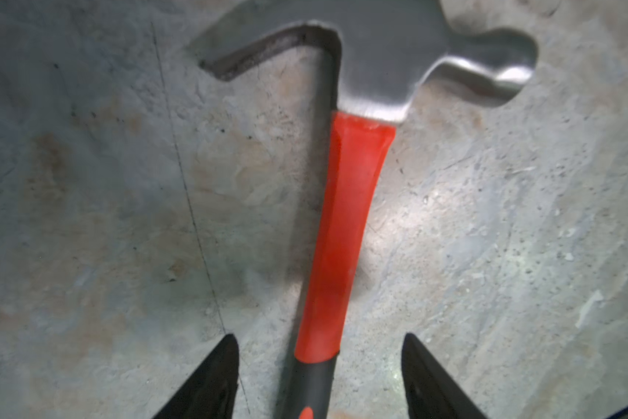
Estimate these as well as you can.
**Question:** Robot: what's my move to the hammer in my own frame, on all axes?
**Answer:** Measured from the fingertips in the gripper frame, the hammer lies 1.9 cm to the right, 10.0 cm up and 3.1 cm forward.

